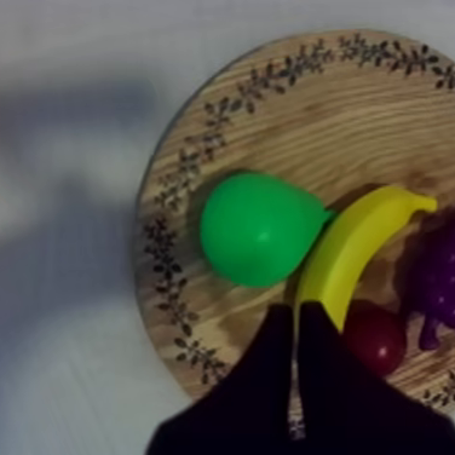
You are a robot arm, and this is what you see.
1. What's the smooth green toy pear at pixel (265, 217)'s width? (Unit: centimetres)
The smooth green toy pear at pixel (265, 217): about 6.7 centimetres.
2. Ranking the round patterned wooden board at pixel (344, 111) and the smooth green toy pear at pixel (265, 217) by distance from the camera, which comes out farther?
the round patterned wooden board
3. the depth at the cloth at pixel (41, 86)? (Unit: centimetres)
28.3 centimetres from the camera.
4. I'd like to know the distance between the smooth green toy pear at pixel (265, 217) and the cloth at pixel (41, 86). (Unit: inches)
Approximately 7.3 inches.
